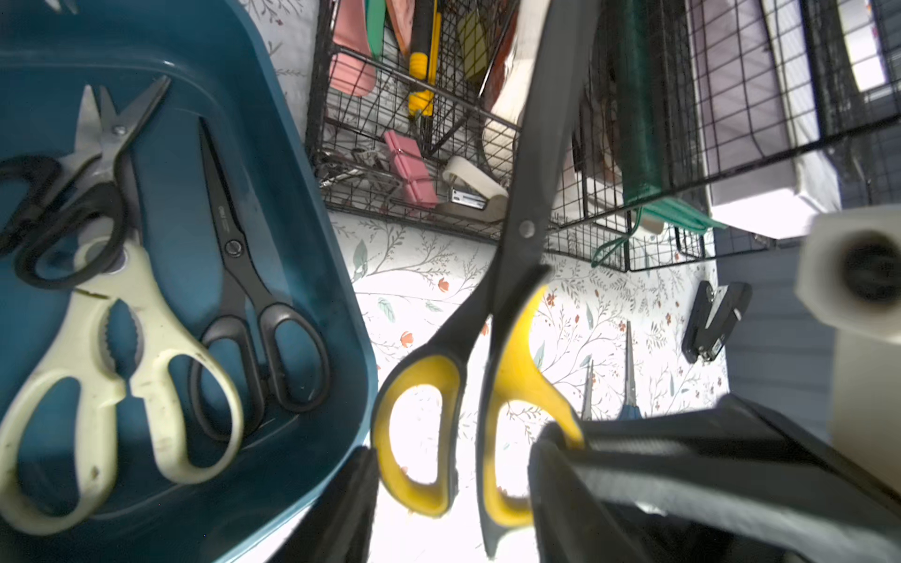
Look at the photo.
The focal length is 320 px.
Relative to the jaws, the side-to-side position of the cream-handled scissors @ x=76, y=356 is 170 mm left.
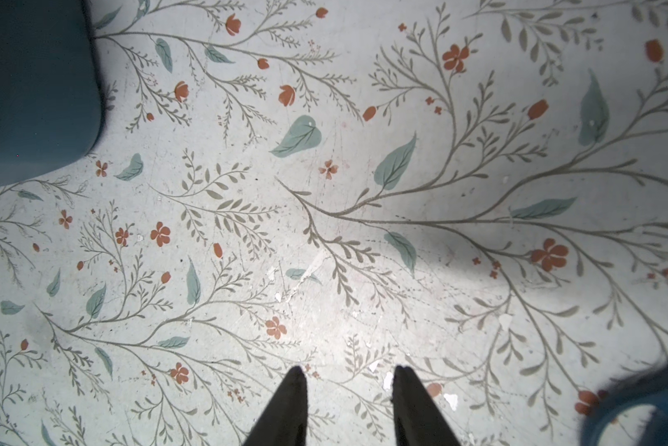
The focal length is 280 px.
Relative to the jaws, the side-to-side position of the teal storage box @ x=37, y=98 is 183 mm left.
